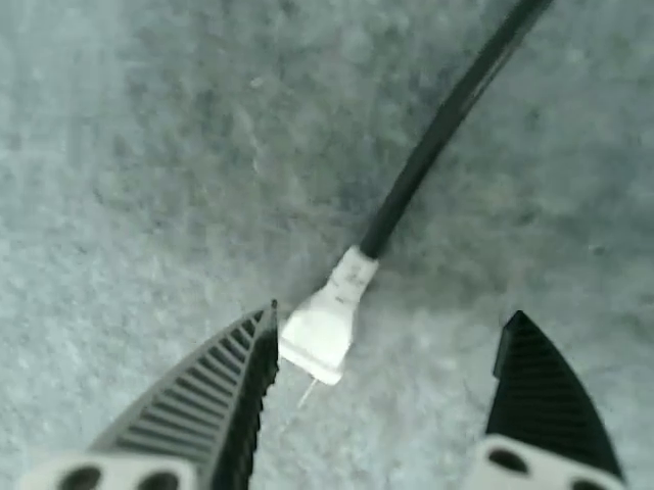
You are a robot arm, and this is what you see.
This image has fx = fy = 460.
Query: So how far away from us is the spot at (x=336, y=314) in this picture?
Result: ~136 mm
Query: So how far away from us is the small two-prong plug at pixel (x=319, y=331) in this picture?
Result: ~137 mm
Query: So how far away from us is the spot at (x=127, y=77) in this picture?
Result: ~138 mm
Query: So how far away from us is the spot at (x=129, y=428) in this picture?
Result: ~83 mm
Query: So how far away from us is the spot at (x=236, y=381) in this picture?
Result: ~96 mm
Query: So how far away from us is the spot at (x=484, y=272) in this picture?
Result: ~127 mm
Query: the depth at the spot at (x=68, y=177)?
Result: ~157 mm
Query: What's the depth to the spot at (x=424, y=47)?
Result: ~113 mm
